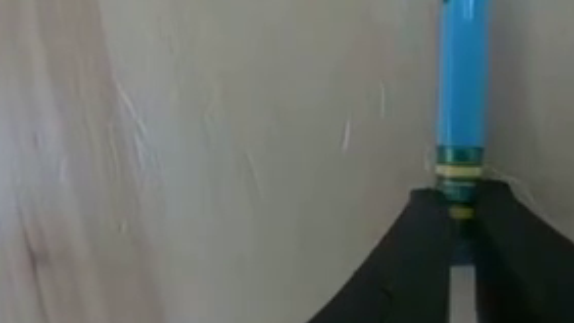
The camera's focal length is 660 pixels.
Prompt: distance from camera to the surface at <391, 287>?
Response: 7.2 centimeters.

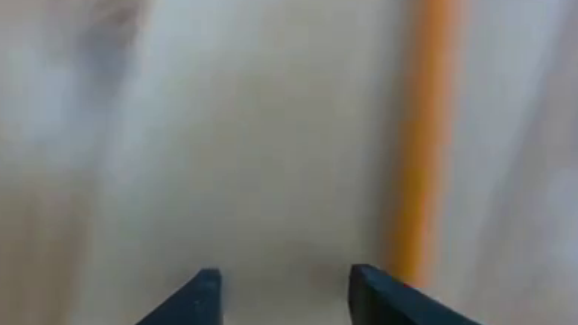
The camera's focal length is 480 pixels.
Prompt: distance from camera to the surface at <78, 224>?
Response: 9.8 centimeters.

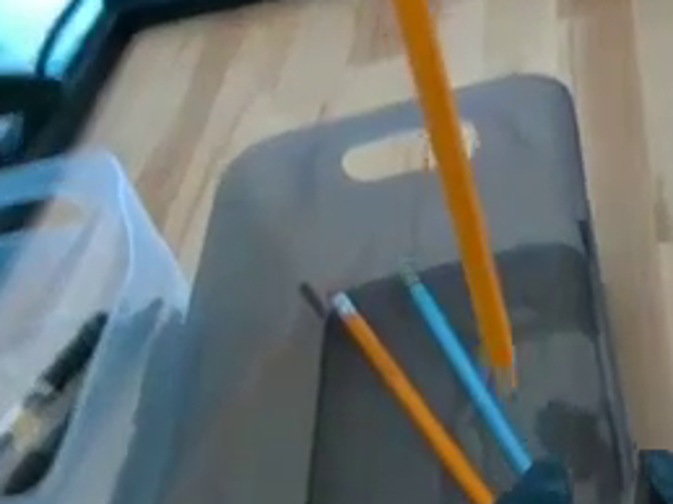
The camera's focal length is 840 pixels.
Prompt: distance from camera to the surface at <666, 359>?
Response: 30.3 centimeters.

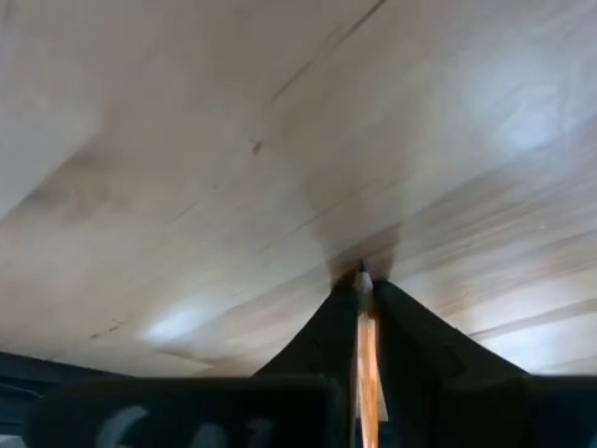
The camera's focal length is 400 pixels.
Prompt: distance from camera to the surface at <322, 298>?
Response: 11.1 centimeters.

